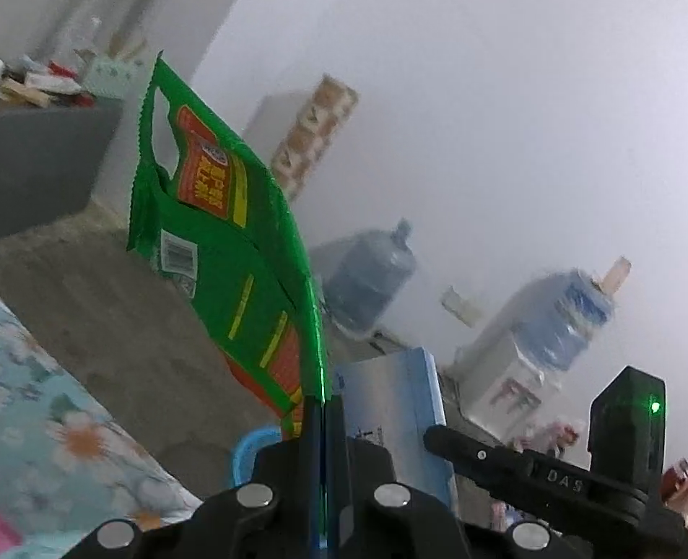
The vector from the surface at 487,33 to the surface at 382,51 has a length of 45 centimetres.
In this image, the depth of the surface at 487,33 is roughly 156 centimetres.
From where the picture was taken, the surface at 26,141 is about 91 centimetres away.
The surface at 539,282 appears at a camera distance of 179 centimetres.
